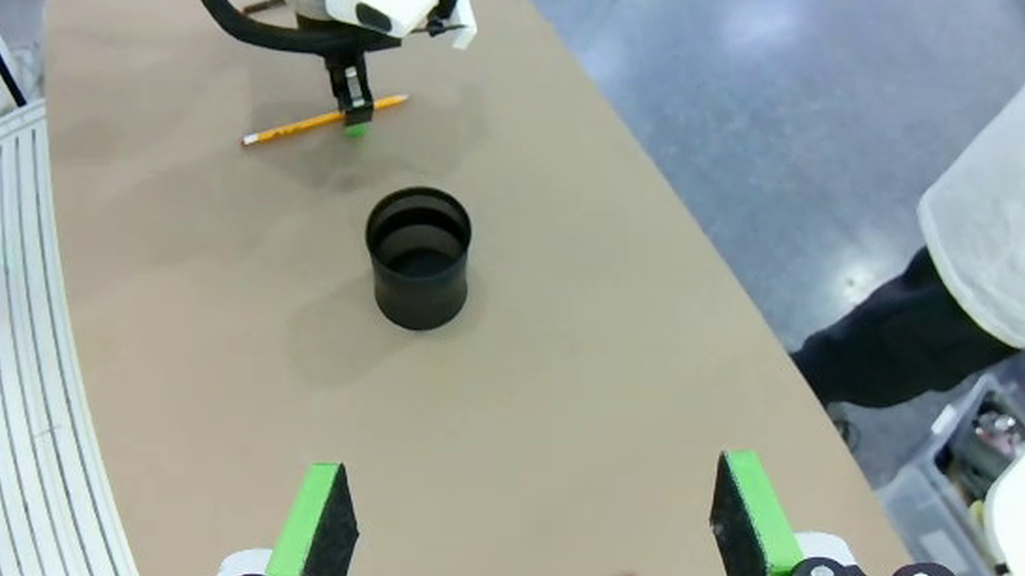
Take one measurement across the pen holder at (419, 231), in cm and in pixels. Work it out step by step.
Actual span ≈ 12.0 cm
Opposite edges: (418, 188), (418, 329)
Apparent span = 329 - 188 = 141 px
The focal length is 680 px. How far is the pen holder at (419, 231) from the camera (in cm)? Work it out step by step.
Depth = focal length · actual span / apparent span = 680 · 12.0 / 141 = 57.9 cm
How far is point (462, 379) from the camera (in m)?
0.57
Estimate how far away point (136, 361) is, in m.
0.54
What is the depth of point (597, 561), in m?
0.51
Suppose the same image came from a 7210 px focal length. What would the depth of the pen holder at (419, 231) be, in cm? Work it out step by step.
Depth = focal length · actual span / apparent span = 7210 · 12.0 / 141 = 613.6 cm
